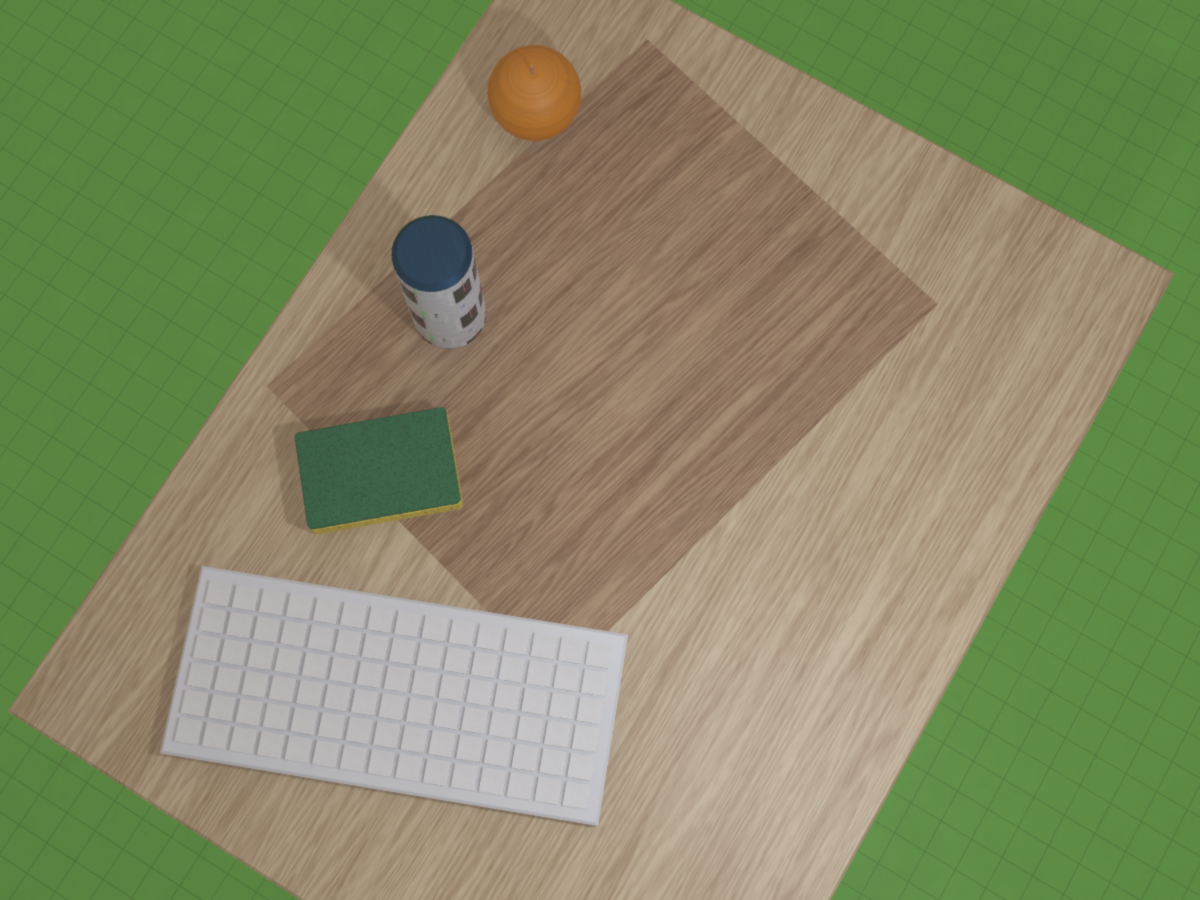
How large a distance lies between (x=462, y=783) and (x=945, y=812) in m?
0.938

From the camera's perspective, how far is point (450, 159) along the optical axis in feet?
3.928

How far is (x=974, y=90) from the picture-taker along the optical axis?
2.060 meters

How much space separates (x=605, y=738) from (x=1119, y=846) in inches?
39.22

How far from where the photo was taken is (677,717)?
1.101 meters

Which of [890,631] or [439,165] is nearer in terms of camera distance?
[890,631]

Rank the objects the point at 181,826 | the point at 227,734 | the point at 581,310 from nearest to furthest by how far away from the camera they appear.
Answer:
the point at 227,734, the point at 581,310, the point at 181,826

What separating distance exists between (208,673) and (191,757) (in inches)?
2.25

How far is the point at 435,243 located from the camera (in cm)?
103.9

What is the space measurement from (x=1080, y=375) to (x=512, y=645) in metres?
0.453

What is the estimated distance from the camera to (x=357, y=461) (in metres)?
1.117

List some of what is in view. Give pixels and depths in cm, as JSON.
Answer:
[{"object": "sponge", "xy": [378, 470], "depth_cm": 111.6}, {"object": "can", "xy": [440, 280], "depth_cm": 103.3}]

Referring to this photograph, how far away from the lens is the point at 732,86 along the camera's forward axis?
47.66 inches

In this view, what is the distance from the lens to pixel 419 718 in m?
1.084

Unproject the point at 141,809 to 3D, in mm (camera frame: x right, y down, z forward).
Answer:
(-531, 416, 1852)

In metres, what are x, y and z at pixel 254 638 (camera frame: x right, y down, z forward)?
(-0.237, 0.129, 1.097)

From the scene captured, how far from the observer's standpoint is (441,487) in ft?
3.650

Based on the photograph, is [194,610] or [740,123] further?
[740,123]
